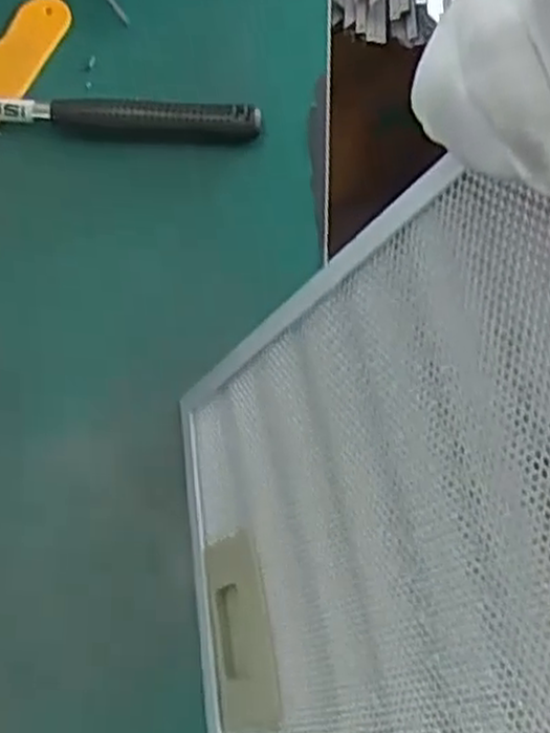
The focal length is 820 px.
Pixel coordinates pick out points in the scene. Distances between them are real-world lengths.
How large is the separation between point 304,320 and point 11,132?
28.6 cm

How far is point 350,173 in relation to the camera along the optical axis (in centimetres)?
114.9

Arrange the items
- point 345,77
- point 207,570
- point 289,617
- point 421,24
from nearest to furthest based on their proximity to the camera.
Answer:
point 289,617
point 207,570
point 421,24
point 345,77

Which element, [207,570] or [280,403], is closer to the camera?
[280,403]

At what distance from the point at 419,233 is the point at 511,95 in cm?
8.2

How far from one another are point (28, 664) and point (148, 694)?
0.07m

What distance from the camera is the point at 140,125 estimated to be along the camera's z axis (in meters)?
0.53

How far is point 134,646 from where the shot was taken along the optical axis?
44.1cm

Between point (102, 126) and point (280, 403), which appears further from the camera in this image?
point (102, 126)

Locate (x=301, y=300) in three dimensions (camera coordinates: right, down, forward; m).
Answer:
(0.012, -0.029, 0.362)

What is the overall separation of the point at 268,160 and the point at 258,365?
0.618ft

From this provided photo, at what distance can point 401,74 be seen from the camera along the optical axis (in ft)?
3.35

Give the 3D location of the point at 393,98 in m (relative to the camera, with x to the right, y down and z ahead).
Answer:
(0.151, -0.342, 1.050)

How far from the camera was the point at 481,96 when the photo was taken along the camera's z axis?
0.23 meters

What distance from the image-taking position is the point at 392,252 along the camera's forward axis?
31.2 centimetres

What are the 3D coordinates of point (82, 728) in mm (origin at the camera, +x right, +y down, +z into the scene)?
(-102, 191, 431)

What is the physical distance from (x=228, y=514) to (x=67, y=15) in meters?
0.38

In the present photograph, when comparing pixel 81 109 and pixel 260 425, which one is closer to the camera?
pixel 260 425

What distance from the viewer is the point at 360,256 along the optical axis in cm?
32.6

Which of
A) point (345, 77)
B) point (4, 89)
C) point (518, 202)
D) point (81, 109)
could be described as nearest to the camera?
point (518, 202)

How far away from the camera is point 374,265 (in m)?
0.32

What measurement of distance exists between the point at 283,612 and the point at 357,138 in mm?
844

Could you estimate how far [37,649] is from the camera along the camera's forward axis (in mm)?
437
